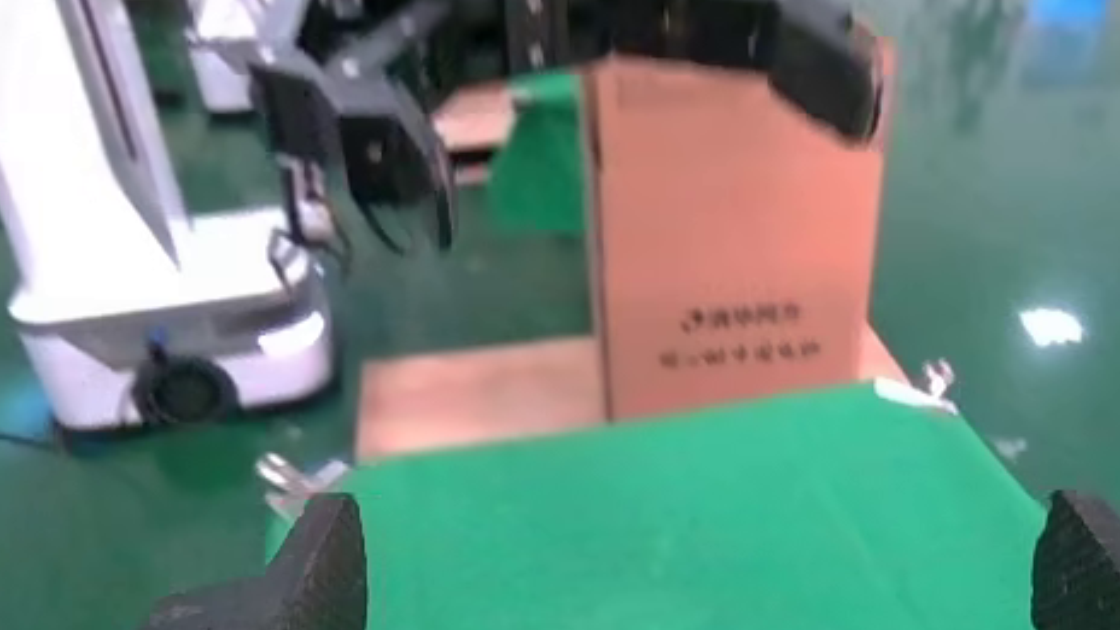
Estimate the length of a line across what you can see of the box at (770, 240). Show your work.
Actual span: about 34.0 cm
Endpoints: (590, 240), (875, 240)
Span in pixels = 875 - 590 = 285 px
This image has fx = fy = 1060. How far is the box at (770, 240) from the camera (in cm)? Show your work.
Distance from the camera = focal length * actual span / span in pixels = 1060 * 34.0 / 285 = 126.5 cm
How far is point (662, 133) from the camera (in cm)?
116.2
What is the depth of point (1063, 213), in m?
2.27
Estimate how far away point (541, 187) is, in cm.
217.7
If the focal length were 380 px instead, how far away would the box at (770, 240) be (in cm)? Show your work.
Distance from the camera = focal length * actual span / span in pixels = 380 * 34.0 / 285 = 45.3 cm
